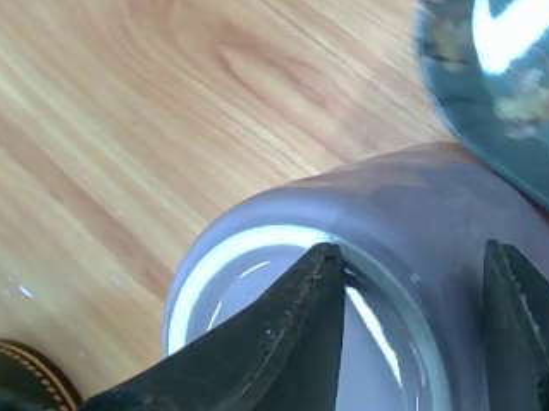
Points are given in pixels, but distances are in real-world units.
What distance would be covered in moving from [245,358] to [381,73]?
0.16 meters

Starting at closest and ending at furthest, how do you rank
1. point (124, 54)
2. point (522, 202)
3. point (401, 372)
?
point (401, 372) < point (522, 202) < point (124, 54)

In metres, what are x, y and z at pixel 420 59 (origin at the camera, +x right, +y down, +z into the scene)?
(0.041, -0.041, 0.202)

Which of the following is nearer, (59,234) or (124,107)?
(124,107)

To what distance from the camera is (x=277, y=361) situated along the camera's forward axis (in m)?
0.09

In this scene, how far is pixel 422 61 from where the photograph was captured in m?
0.20

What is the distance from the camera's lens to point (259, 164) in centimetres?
26.2

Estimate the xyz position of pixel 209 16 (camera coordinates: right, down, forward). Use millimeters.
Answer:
(-22, -67, 265)

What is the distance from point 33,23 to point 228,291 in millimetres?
196

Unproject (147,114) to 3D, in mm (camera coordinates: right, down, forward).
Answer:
(-46, -34, 288)

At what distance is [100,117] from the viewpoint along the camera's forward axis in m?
0.30

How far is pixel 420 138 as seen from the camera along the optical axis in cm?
22.6

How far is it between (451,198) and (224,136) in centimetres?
11.8

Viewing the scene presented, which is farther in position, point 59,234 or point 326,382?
point 59,234

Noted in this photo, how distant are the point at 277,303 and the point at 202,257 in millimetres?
55

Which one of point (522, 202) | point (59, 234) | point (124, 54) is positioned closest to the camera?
point (522, 202)

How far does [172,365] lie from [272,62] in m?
0.17

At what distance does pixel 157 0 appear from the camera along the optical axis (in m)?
0.28

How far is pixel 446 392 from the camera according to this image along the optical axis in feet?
0.46

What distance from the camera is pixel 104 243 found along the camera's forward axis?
0.31 metres

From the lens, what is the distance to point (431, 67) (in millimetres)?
203

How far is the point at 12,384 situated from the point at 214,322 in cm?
18.3

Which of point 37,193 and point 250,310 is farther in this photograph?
point 37,193
